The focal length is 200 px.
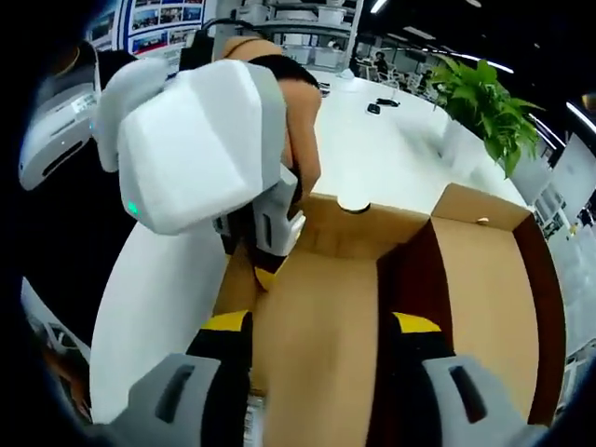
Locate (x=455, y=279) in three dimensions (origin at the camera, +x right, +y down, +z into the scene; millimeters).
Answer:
(114, 42, 123)

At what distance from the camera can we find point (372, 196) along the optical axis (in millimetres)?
308

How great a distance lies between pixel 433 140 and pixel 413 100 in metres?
0.75

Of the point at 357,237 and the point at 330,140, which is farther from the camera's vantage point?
the point at 330,140

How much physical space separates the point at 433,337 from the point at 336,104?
0.69 m

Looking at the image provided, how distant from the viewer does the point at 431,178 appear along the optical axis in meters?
0.38

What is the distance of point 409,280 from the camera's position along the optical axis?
0.18 metres

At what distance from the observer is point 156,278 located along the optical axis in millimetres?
179

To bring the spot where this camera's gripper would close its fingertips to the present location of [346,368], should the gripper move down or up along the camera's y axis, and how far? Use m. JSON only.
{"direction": "down", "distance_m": 0.085}

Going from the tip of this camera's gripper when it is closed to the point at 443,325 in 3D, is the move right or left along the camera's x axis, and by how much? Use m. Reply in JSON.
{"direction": "right", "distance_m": 0.087}

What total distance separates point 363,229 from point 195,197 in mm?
153

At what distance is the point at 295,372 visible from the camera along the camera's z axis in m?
0.15

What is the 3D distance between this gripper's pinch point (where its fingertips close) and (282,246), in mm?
54

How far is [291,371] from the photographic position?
151mm

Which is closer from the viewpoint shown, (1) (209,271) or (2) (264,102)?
(2) (264,102)

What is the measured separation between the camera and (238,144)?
0.07 metres

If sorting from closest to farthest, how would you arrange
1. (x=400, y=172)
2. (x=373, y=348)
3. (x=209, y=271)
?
(x=373, y=348)
(x=209, y=271)
(x=400, y=172)

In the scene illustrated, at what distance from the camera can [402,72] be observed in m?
3.00

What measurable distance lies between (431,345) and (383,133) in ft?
1.76

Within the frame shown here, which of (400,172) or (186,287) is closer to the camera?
(186,287)

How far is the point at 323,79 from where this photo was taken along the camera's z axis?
2.889 ft

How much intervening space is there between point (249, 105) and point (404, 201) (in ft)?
1.02

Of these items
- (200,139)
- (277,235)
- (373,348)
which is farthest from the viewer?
(373,348)

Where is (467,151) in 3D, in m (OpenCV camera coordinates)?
(0.405, -0.200, 0.370)

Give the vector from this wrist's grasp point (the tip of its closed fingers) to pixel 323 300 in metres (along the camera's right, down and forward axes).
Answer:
(0.000, 0.023, 0.072)

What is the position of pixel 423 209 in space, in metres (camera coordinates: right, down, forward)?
(0.194, -0.030, 0.308)

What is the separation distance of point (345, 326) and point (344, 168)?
26.6cm
